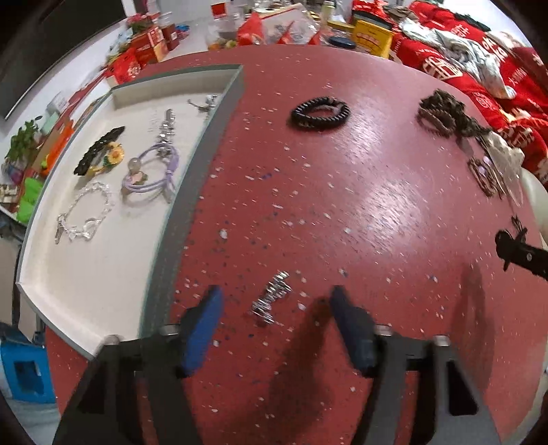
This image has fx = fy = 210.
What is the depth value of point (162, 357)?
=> About 0.058 metres
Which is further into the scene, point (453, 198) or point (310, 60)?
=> Point (310, 60)
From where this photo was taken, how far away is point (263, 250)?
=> About 0.137 metres
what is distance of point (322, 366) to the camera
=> About 0.110 metres
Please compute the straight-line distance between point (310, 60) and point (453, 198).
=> About 0.280 metres
